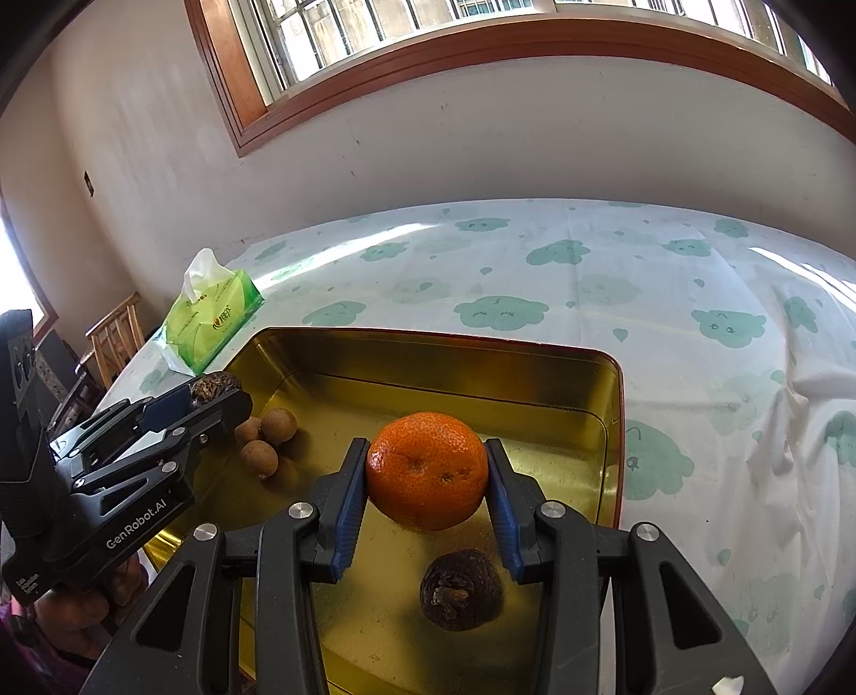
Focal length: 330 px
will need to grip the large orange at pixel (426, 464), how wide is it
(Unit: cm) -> 3.9 cm
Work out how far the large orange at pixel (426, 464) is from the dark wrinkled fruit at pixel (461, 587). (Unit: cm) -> 5.6 cm
